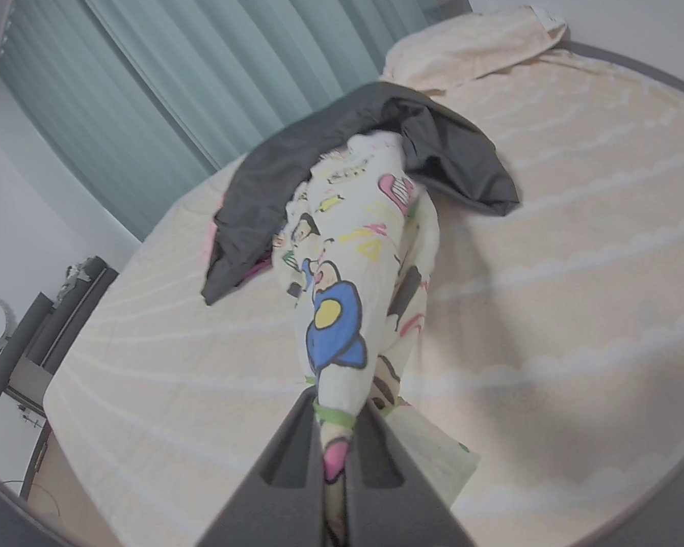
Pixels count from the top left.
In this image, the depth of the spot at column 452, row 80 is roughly 463 mm.
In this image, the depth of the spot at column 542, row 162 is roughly 244 mm.
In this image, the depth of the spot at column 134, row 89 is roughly 1191 mm.
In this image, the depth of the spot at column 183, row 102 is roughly 1283 mm.
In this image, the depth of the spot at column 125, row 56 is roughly 1008 mm.
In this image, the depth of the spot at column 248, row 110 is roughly 1329 mm.
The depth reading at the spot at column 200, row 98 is 1271 mm.
